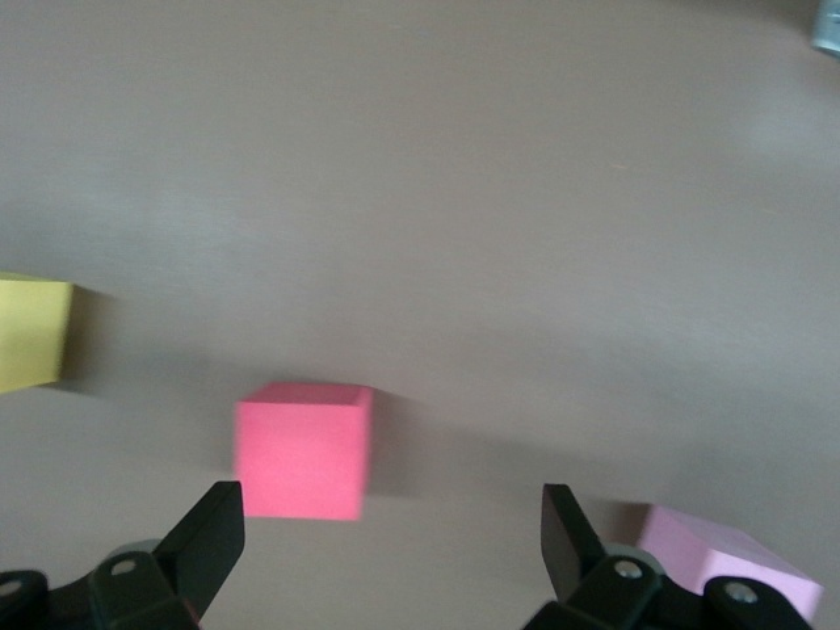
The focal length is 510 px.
Suppose someone mistakenly exchanged the positions of the pink block at x=302, y=436 and the yellow block at x=33, y=302. Would the pink block at x=302, y=436 end up on the right or left of the yellow block at x=33, y=302 from this camera's view? left
Would a rightward swipe starting at the yellow block at x=33, y=302, as seen by the camera, head toward the pink block at x=302, y=436? yes
If y coordinates were measured upward from the bottom edge of the photo, which of the yellow block at x=33, y=302 or the pink block at x=302, y=436 would have the smaller y? the pink block
Working up from the photo's lower edge, would the yellow block at x=33, y=302 be met sooner than the pink block at x=302, y=436? no
